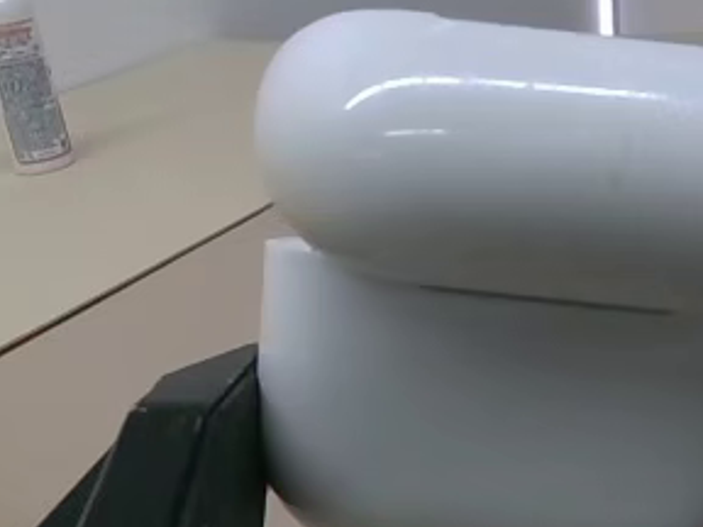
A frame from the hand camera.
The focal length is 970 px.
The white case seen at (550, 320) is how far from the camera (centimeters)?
8.2 cm

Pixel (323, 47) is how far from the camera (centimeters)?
7.4 cm

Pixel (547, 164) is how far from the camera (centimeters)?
7.0 cm

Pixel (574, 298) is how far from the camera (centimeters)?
7.8 cm

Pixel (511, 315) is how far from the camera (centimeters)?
8.2 cm

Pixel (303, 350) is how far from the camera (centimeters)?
8.6 cm

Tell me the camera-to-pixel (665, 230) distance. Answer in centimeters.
7.0 cm

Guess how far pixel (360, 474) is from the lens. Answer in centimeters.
8.7 cm

